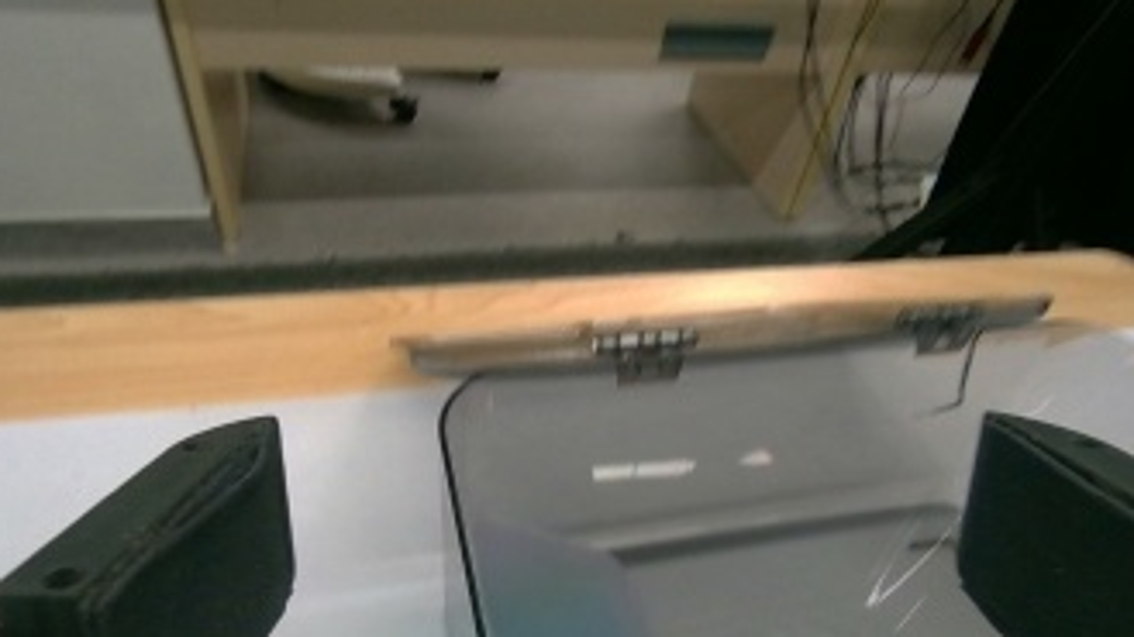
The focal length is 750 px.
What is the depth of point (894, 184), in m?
1.751
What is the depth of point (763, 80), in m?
1.655
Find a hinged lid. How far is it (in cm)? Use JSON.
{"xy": [711, 335], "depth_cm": 22.2}
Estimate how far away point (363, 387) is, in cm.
33.8
